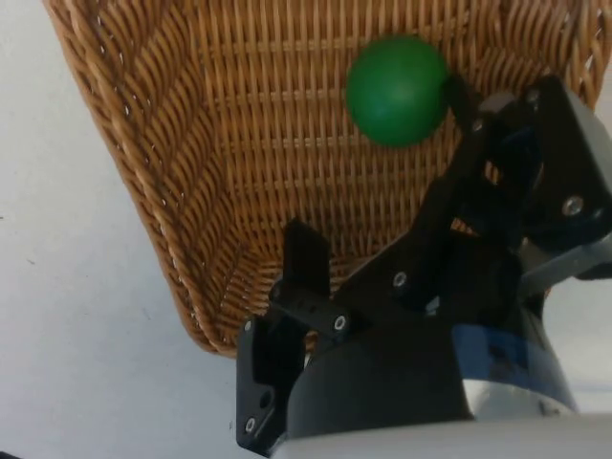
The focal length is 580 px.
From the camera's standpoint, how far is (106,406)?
52.8 cm

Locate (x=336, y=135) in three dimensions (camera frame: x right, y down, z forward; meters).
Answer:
(0.014, -0.053, 0.296)

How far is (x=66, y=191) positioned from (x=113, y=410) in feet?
0.88

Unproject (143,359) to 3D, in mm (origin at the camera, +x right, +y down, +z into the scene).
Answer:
(-132, 96, 469)

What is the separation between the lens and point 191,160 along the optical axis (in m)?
0.28

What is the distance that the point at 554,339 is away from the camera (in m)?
0.43

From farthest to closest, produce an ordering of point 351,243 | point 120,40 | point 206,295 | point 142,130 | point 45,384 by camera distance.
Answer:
point 45,384 > point 351,243 > point 206,295 > point 142,130 > point 120,40

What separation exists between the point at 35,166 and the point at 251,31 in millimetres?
153

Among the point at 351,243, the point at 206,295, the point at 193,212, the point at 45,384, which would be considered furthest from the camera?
the point at 45,384

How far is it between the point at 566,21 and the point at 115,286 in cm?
31.6

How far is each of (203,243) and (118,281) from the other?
124 millimetres

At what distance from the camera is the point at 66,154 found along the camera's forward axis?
321 millimetres

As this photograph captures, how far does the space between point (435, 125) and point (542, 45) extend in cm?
5.3

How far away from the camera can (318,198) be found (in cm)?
32.8

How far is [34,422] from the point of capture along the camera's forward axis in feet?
1.82

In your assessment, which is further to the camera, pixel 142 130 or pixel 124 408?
pixel 124 408

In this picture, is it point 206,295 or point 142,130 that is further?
point 206,295

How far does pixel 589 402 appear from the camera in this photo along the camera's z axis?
490mm

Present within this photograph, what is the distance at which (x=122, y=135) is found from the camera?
0.759ft

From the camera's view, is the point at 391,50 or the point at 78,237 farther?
the point at 78,237

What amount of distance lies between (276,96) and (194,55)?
0.04 m

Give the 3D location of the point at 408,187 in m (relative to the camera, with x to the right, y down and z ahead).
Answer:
(0.055, -0.028, 0.319)

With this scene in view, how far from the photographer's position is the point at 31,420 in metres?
0.55
